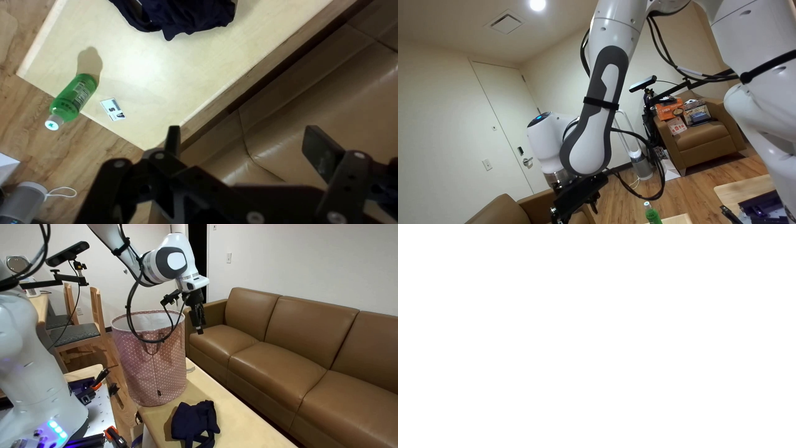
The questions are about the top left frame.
Any idea how wide the green bottle at (73, 96) is in centimeters? Format: JSON
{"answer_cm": 6.9}
what is distance of the card at (112, 109) to the camera
Report lengths in centimeters. Format: JSON
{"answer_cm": 77.7}
Could you tell me how far apart the green bottle at (73, 96) and the card at (112, 109) really are in centimeters? Format: JSON
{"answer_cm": 18.3}
